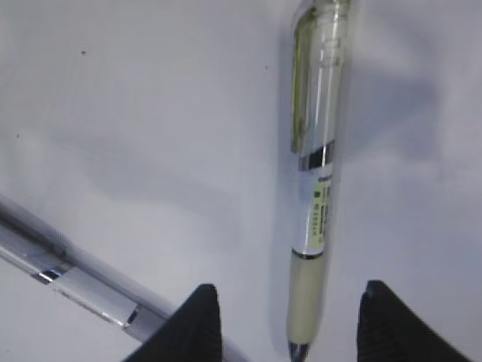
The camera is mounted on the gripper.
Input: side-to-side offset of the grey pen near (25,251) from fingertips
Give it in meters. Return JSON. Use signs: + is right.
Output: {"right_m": -0.10}
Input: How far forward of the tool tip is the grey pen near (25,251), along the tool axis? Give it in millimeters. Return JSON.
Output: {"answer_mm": 55}
